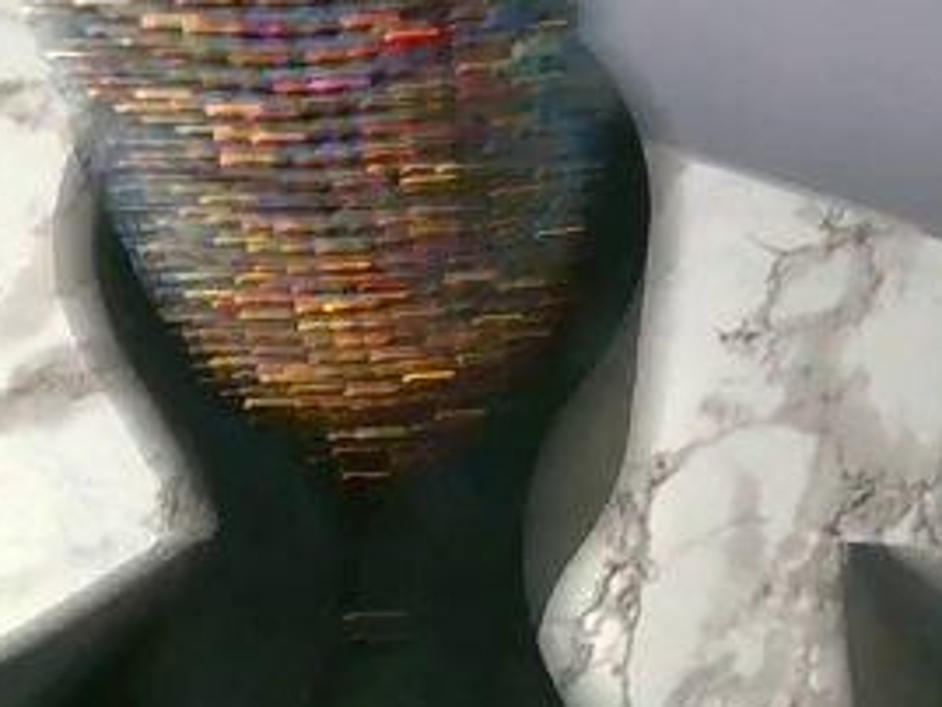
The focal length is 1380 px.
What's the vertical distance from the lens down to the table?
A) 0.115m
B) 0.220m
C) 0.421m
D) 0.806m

C) 0.421m

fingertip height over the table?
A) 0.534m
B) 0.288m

B) 0.288m

